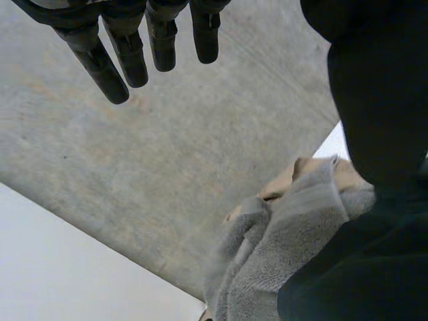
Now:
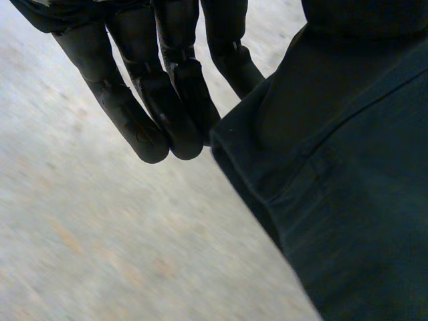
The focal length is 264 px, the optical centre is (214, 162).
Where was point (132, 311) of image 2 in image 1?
[119, 143]
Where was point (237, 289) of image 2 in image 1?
[211, 113]
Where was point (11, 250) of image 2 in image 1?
out of view
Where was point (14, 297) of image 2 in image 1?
[6, 144]
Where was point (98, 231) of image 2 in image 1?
[66, 75]
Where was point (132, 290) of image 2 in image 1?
[114, 126]
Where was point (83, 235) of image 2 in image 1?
[52, 81]
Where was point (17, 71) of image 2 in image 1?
out of view
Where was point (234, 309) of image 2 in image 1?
[210, 131]
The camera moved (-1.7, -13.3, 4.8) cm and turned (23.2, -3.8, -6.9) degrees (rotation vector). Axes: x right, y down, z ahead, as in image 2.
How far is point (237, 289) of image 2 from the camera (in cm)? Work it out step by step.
In image 1: (211, 113)
Lens distortion: small
With the camera's turn undone = (211, 113) rotated by (-23.2, 3.8, 6.9) degrees = (228, 222)
Parallax in y = 222 - 289 = -67 px
Pixels from centre = 222 - 162 = 60 px
Depth = (focal length · move down - pixels from centre · move ahead) / parallax = (264 · (-13.3) - 60 · 4.8) / (-67) = (-3511.2 - 288) / (-67) = -3799.2 / (-67) = 56.7 cm
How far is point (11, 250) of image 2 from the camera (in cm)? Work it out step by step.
In image 1: out of view, so can't triangulate
Depth by eye ≈ 55.2 cm
